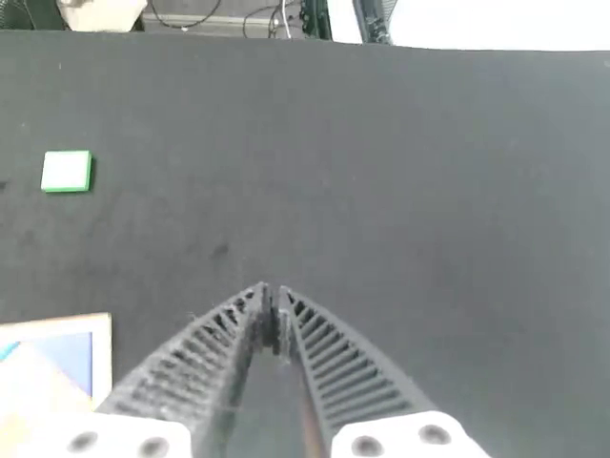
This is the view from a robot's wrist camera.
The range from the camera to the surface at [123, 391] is 8 centimeters.
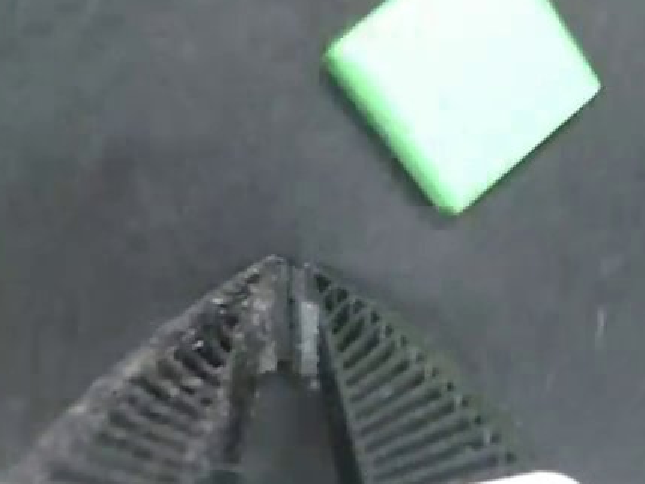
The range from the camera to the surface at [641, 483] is 15 centimeters.
